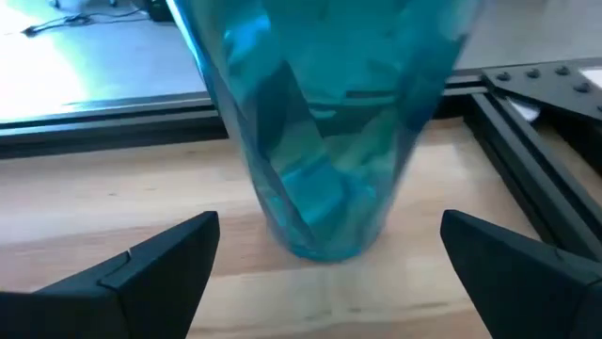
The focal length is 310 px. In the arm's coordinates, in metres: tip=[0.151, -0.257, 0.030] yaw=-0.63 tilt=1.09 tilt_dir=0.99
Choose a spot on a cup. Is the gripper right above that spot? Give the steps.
Cup: at (324, 123)
Where the gripper would land: (336, 222)
Offset right in the picture ~ -0.001 m
Offset up in the picture ~ 0.004 m
Picture right, in the arm's axes = (cos(yaw), sin(yaw)) = (cos(-0.63), sin(-0.63)) = (0.808, -0.589)
Picture up, in the arm's axes = (-sin(yaw), cos(yaw)) = (0.589, 0.808)
Move = offset right * picture right + offset up * picture up = -0.001 * (0.808, -0.589) + 0.004 * (0.589, 0.808) = (0.002, 0.004) m
Target = tip + move = (0.151, -0.257) + (0.002, 0.004) = (0.153, -0.253) m
Length of the move = sqrt(0.002**2 + 0.004**2) = 0.004 m
Lined up (within 0.02 m)? 0.004 < 0.02, so yes
